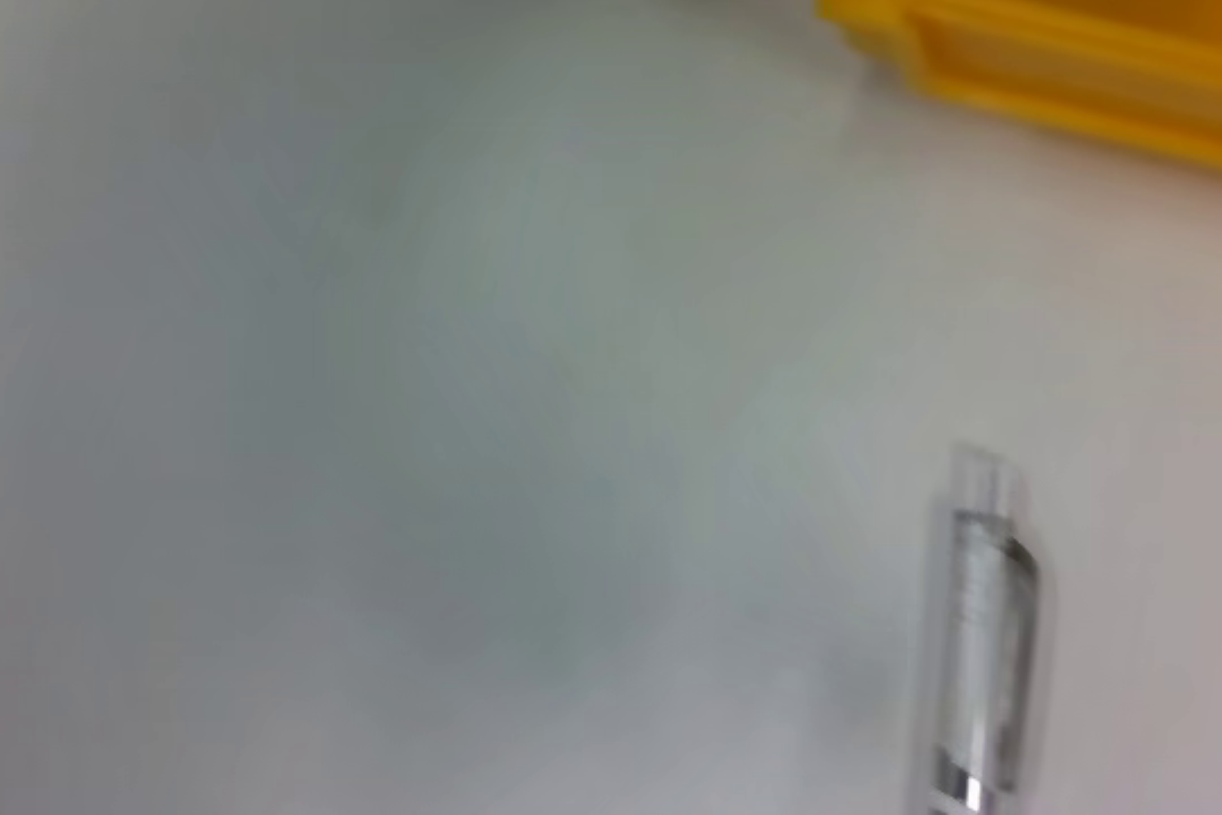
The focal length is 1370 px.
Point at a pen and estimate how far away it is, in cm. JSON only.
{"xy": [985, 635], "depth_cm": 25.0}
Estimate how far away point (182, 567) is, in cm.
29.6
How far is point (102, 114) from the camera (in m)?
0.321
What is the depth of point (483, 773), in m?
0.273
